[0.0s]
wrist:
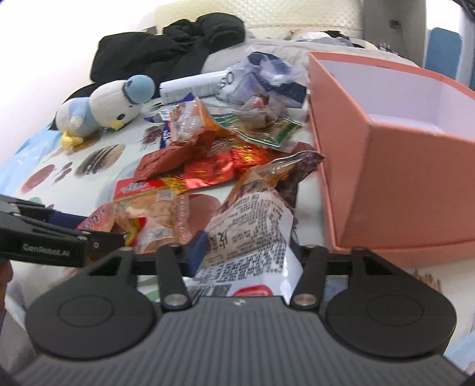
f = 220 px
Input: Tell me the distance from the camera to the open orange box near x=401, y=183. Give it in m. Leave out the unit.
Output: 0.090
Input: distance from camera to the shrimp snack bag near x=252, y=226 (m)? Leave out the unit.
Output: 0.113
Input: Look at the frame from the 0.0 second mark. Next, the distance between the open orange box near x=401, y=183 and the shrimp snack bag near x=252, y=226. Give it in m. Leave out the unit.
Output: 0.082
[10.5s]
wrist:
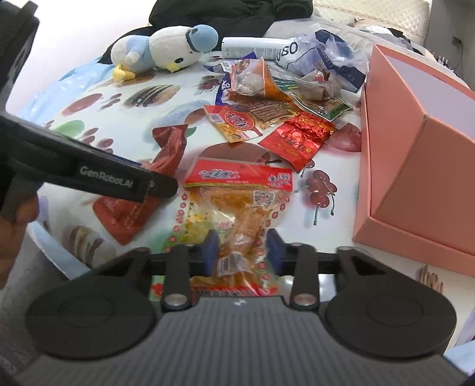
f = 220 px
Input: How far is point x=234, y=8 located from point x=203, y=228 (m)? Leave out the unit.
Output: 0.689
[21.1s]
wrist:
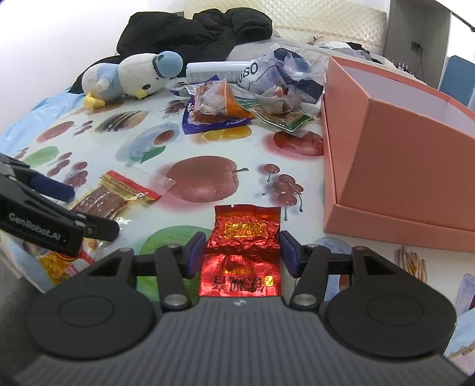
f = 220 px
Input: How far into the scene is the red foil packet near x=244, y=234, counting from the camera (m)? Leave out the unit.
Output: 0.142
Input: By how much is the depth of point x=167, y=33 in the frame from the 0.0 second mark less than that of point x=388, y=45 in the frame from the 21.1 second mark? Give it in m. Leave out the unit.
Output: 0.651
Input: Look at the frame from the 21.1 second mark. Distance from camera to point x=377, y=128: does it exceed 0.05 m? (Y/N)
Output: Y
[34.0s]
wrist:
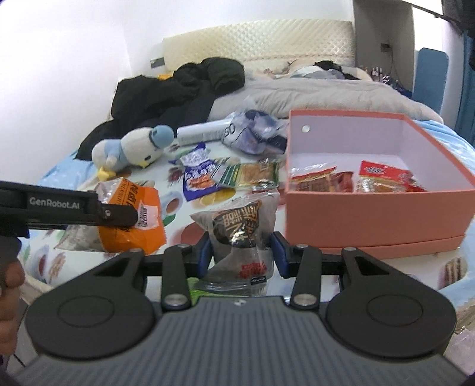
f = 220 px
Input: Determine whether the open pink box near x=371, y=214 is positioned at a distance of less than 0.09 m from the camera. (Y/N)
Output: N
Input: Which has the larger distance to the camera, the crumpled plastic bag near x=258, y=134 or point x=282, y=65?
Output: point x=282, y=65
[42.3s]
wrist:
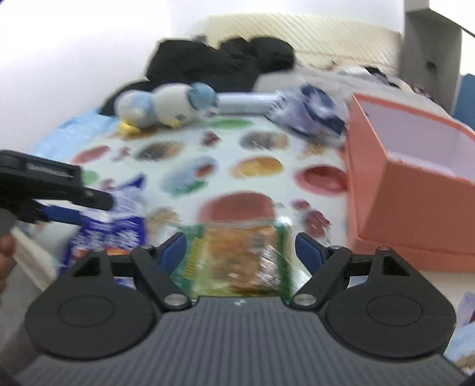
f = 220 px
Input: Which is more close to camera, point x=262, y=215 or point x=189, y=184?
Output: point x=262, y=215
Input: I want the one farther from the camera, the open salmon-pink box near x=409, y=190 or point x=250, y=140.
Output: point x=250, y=140
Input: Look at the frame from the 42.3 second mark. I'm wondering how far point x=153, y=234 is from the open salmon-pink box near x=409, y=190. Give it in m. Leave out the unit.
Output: 0.265
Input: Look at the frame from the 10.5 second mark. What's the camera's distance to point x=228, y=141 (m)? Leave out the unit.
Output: 0.257
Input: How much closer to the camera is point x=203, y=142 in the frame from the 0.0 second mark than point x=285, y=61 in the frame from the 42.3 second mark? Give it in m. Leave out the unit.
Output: 0.422
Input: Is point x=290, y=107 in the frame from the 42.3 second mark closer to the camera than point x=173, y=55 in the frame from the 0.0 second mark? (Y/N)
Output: Y
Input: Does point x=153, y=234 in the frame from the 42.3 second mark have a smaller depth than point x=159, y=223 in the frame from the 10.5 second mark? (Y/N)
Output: N
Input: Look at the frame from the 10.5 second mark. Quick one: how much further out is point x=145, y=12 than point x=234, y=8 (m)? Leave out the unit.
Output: 0.740
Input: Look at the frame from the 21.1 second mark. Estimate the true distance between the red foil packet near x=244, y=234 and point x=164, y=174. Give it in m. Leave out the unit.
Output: 0.140
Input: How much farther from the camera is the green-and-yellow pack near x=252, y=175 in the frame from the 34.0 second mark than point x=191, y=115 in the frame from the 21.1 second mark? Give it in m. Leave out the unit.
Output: 0.125
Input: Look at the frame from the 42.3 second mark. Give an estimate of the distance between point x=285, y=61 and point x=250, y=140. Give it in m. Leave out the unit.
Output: 0.445
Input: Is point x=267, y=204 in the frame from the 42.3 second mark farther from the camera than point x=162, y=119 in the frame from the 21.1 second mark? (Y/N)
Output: N
